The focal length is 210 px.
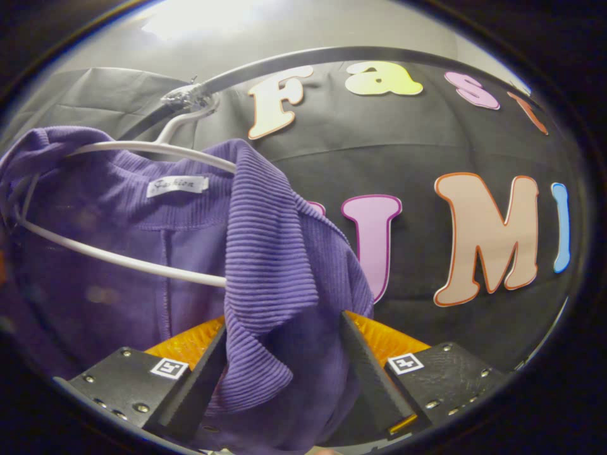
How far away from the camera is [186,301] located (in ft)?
0.390

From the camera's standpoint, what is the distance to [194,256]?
12.4cm

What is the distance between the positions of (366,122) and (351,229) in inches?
11.88

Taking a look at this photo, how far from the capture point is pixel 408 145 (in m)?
0.372

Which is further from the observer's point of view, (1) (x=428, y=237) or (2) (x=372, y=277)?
(2) (x=372, y=277)

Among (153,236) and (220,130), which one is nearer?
(153,236)

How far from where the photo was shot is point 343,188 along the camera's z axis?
425 millimetres

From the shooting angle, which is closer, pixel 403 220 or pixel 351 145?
pixel 403 220

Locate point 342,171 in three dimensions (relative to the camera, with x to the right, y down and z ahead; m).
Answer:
(0.088, -0.141, 0.429)

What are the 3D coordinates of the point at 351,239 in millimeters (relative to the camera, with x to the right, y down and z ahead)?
(100, 29, 414)

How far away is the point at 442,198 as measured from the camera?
33.6 centimetres

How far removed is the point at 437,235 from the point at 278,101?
0.615m

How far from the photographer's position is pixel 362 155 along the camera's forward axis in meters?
0.412

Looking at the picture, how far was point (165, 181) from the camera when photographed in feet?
0.415

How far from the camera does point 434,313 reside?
33.2cm

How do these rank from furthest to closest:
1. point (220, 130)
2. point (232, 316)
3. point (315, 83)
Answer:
point (220, 130) > point (315, 83) > point (232, 316)

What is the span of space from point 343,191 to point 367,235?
0.382 feet

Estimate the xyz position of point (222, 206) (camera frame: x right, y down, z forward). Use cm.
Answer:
(-5.8, -1.7, 13.6)

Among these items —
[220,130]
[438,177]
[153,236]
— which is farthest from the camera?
[220,130]

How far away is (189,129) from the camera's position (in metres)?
0.598

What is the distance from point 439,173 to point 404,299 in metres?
0.305

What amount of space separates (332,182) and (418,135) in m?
0.248

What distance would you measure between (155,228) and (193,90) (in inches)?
5.67
